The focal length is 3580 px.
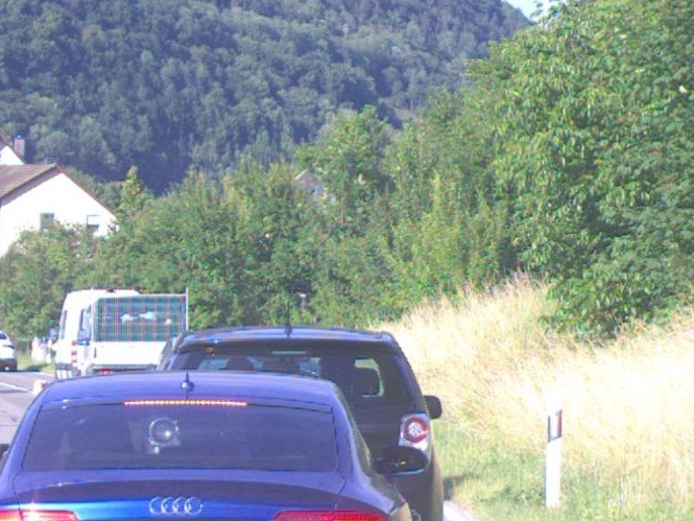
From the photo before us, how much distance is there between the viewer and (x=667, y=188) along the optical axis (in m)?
57.9

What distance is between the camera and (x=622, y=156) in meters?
59.0

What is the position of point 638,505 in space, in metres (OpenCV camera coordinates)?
(2.24, 1.88, 27.54)

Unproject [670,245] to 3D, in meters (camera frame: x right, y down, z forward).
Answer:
(4.78, -0.22, 52.87)

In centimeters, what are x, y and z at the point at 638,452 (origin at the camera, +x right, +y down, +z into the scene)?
(271, 177, 3321)

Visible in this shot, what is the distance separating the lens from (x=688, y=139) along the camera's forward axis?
51.1m

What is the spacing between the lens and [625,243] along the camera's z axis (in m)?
60.4

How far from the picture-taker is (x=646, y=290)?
59513 millimetres

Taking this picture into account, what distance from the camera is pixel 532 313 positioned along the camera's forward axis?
68109 millimetres

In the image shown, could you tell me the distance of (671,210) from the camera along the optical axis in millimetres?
52814

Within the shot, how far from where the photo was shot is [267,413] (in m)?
13.6

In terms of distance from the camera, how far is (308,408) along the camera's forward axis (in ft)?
44.7
